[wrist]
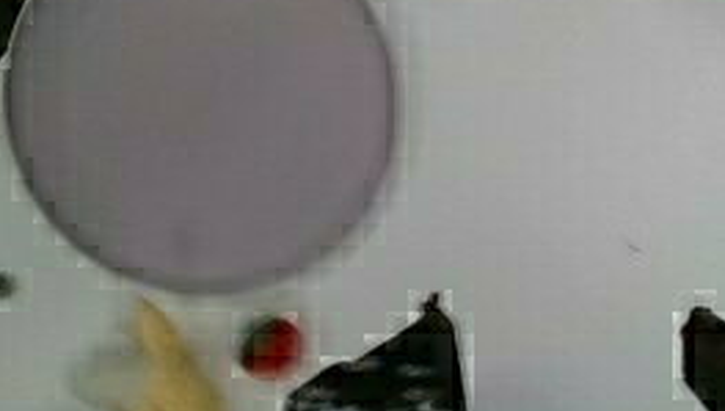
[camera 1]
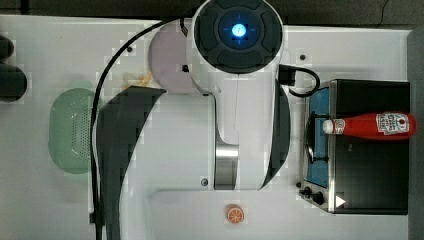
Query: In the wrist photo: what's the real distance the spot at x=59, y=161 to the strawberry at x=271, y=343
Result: 16.4 cm
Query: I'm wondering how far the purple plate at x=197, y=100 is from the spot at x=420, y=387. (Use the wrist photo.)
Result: 37.1 cm
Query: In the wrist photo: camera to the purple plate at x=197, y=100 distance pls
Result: 47.3 cm
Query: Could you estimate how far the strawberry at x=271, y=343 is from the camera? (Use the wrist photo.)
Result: 52.9 cm
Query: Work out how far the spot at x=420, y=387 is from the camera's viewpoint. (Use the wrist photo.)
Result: 12.6 cm
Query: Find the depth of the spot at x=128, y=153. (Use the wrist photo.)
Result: 47.3 cm
